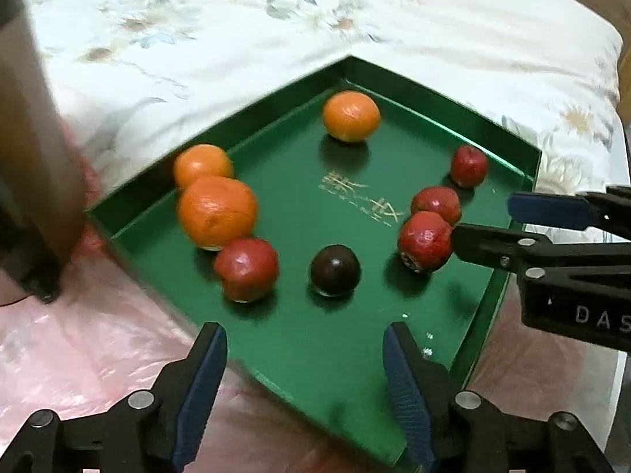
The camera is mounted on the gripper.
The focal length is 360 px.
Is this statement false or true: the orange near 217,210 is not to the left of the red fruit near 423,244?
False.
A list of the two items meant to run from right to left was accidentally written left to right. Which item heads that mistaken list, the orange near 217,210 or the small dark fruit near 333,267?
The orange.
